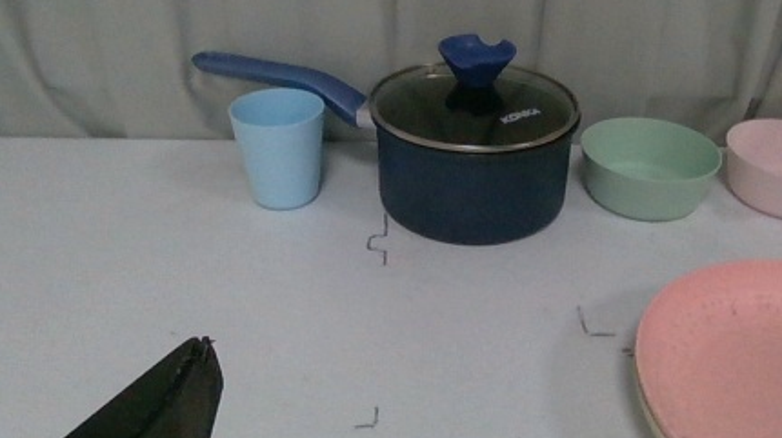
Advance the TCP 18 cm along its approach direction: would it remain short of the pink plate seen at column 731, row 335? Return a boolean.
True
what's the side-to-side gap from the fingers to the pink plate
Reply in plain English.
18.6 cm to the right to line up with the pink plate.
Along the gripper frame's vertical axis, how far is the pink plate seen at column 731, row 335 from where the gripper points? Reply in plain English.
In the gripper's frame, the vertical correction needed to align with the pink plate seen at column 731, row 335 is 24.7 cm down.
